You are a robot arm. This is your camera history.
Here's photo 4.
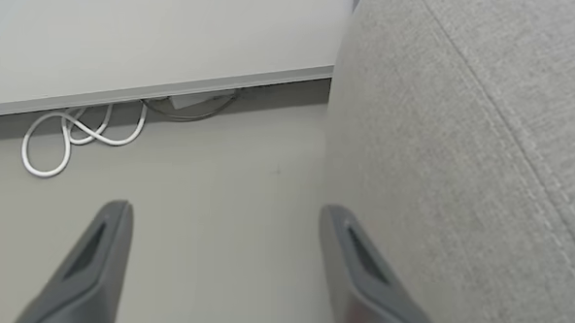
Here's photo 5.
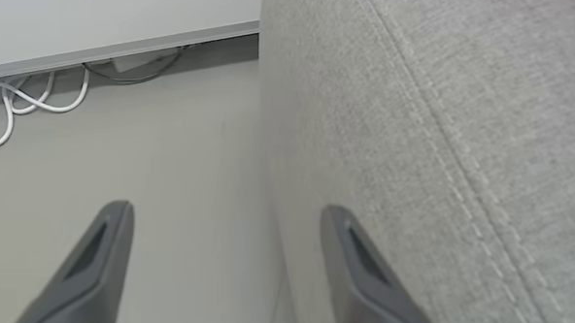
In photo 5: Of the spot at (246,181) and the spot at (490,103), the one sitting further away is the spot at (246,181).
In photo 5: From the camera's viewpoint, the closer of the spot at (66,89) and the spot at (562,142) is the spot at (562,142).
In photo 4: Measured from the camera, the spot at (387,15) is 31.4 cm away.
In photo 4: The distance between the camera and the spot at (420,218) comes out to 21.9 cm.
